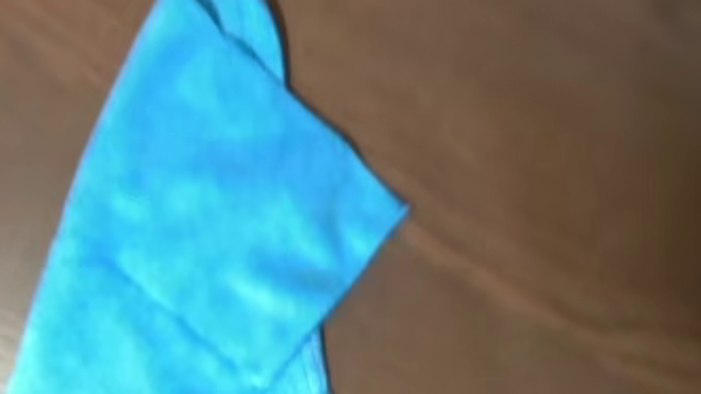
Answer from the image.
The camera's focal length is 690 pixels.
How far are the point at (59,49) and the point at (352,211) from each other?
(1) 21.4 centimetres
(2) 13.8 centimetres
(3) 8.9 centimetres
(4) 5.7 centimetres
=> (1) 21.4 centimetres
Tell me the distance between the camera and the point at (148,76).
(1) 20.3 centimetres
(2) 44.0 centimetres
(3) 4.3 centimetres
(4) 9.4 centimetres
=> (2) 44.0 centimetres
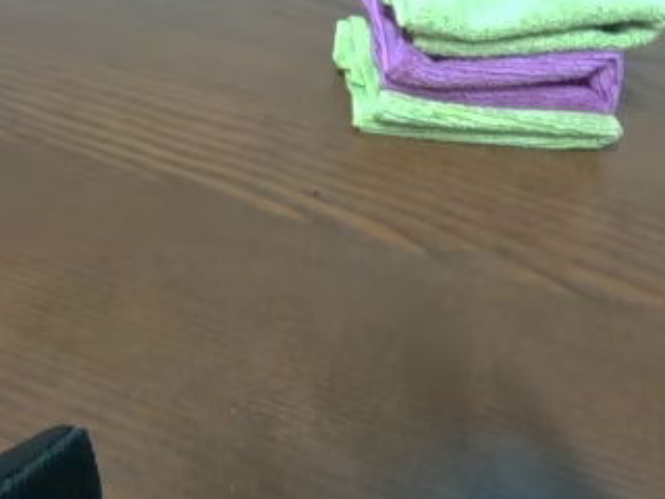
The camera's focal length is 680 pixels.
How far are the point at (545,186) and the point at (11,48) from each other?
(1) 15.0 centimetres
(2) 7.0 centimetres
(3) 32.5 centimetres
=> (3) 32.5 centimetres
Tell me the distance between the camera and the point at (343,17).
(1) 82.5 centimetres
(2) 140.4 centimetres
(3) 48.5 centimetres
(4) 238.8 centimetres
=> (3) 48.5 centimetres
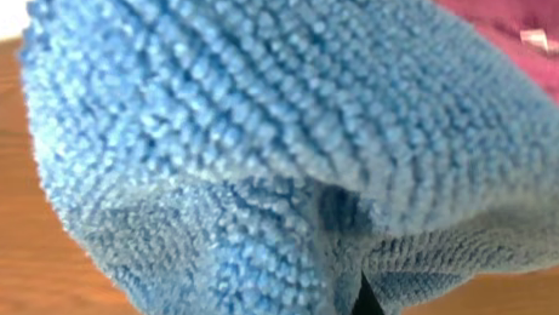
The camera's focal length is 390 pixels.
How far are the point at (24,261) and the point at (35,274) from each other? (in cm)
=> 2.4 centimetres.
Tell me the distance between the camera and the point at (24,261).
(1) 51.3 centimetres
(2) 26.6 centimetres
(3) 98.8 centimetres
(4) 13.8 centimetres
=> (1) 51.3 centimetres
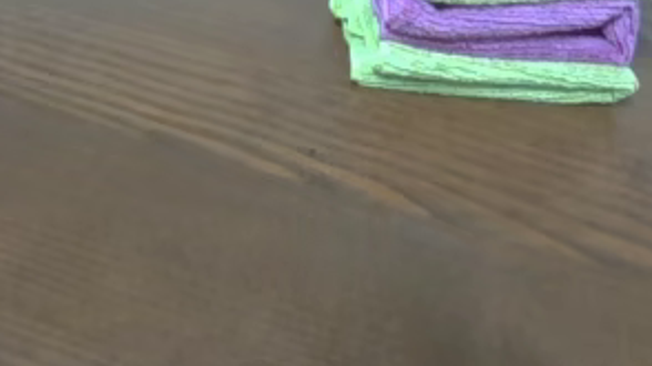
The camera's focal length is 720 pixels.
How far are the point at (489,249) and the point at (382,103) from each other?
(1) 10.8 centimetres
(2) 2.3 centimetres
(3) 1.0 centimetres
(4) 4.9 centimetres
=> (1) 10.8 centimetres
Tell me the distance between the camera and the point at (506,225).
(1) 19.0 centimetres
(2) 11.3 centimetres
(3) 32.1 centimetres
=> (3) 32.1 centimetres
